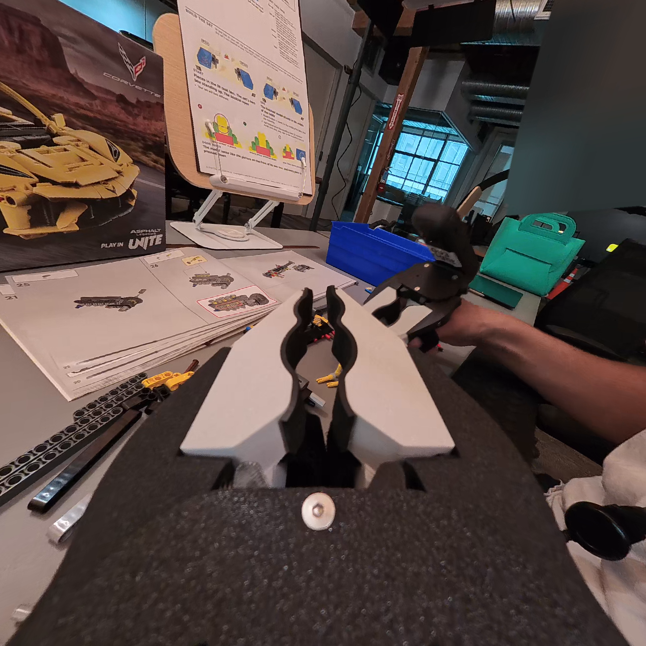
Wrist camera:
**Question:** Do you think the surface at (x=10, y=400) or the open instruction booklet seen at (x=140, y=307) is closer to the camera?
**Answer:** surface at (x=10, y=400)

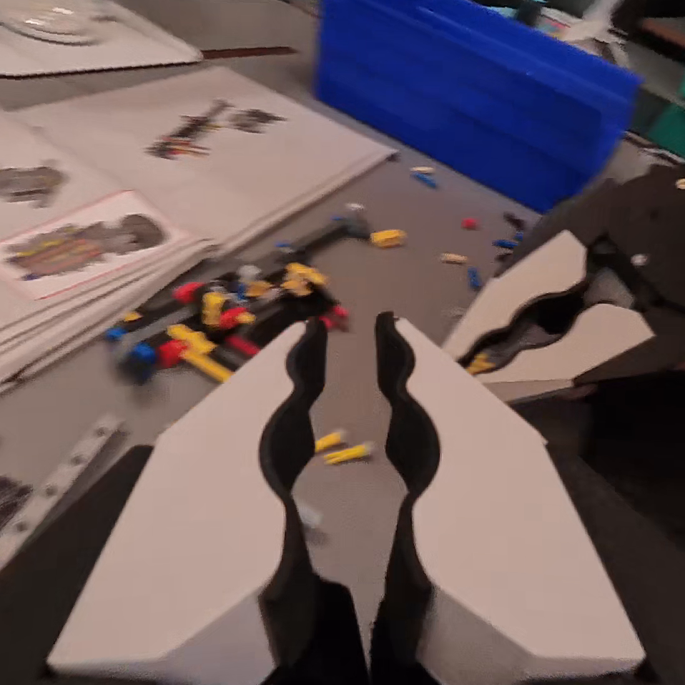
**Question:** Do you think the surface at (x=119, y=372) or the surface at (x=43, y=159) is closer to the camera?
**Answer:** surface at (x=119, y=372)

